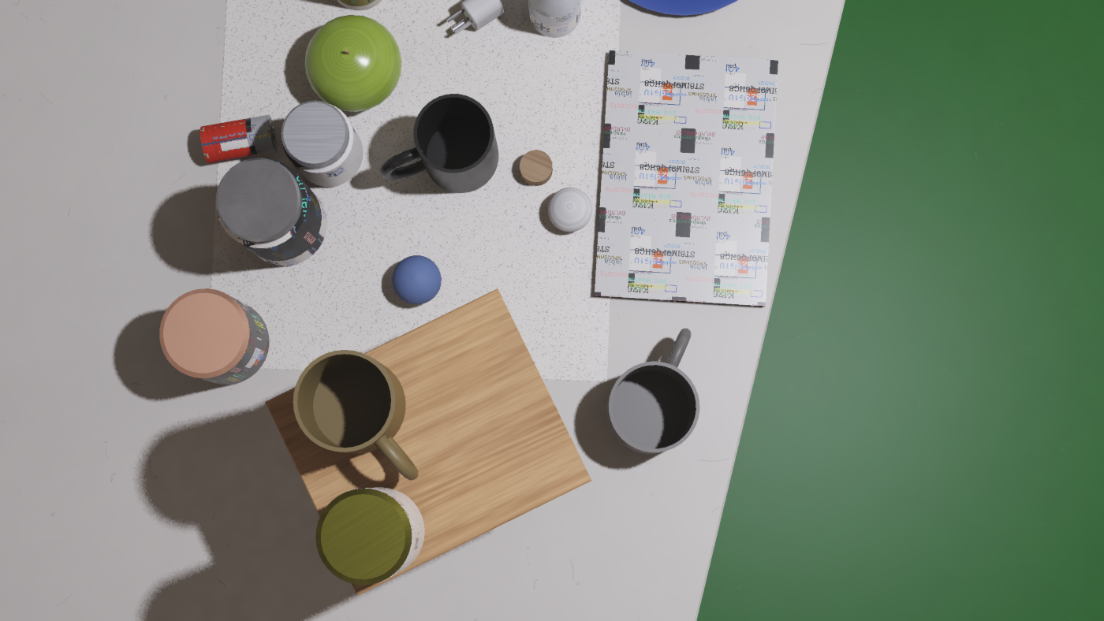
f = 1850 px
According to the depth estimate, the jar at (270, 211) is 1.48 m from the camera.
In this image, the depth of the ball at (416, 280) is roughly 1.59 m.
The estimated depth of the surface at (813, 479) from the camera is 2.39 m.
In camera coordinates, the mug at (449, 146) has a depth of 1.63 m.
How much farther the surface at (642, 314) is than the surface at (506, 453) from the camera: 0.23 m.
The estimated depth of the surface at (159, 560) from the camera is 1.61 m.
